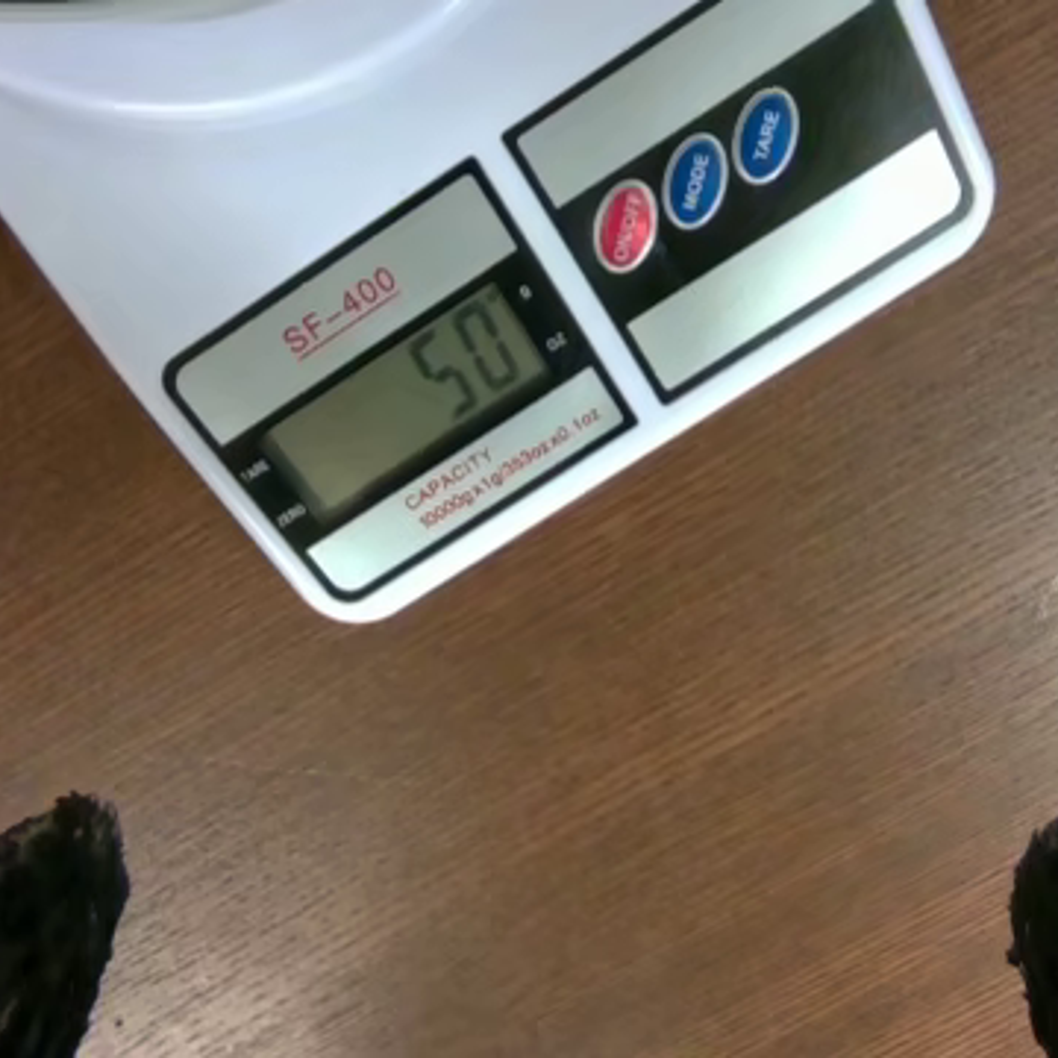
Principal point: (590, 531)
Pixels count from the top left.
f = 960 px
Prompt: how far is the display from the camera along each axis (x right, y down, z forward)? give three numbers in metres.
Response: (-0.023, -0.030, 0.175)

